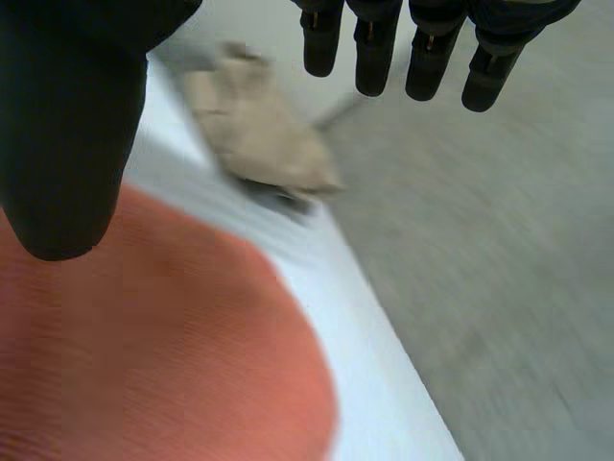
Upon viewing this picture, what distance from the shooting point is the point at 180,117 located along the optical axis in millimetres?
456

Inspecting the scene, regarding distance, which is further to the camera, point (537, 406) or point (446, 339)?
point (446, 339)

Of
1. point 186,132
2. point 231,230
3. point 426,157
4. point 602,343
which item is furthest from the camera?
point 426,157

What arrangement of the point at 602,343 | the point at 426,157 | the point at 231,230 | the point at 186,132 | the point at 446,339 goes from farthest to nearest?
the point at 426,157, the point at 446,339, the point at 602,343, the point at 186,132, the point at 231,230

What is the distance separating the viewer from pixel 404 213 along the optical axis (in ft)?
2.46

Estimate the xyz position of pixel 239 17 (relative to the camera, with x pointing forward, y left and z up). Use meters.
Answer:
(0.677, 0.116, 0.377)

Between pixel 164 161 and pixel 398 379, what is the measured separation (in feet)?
1.39

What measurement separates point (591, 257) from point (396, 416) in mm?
386

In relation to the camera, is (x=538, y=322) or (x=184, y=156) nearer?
(x=184, y=156)

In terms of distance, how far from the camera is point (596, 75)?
0.64 meters

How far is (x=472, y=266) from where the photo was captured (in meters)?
0.65

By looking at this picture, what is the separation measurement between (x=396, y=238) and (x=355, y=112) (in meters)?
0.34

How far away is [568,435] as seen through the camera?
510 mm

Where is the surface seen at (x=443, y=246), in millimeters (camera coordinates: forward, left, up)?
(686, -255, -35)

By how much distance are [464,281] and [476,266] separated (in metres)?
0.03

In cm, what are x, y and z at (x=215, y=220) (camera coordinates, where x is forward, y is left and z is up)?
(37.1, 8.6, 0.7)

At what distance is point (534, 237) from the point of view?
0.61 m

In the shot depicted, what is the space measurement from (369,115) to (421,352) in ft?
1.74

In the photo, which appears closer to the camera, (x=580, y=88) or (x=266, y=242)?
(x=266, y=242)

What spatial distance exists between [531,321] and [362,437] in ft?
1.24

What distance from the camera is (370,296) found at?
697 millimetres

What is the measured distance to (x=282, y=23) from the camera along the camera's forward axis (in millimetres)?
715

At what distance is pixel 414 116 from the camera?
81.1 centimetres
